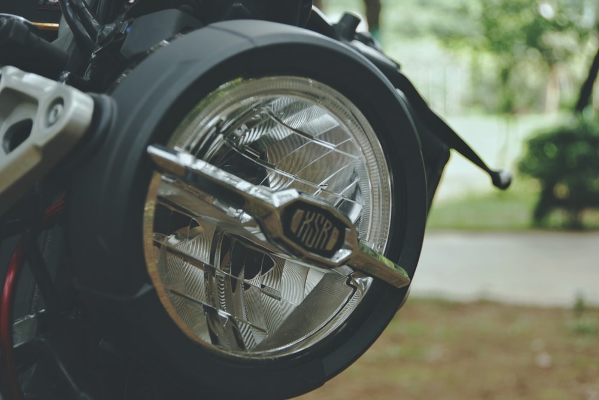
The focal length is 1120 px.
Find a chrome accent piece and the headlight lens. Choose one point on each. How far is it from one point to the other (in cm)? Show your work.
Chrome accent piece: at (284, 217), depth ≈ 64.6 cm
Headlight lens: at (234, 244), depth ≈ 69.3 cm
Difference in the image plane ≈ 3.6 cm
Depth difference = 69.3 - 64.6 = 4.7 cm
Total distance = √(difference in the image plane² + depth difference²) = √(3.6² + 4.7²) = 5.9 cm
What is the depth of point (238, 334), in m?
0.70
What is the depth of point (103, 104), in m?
0.62
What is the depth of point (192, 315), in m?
0.67
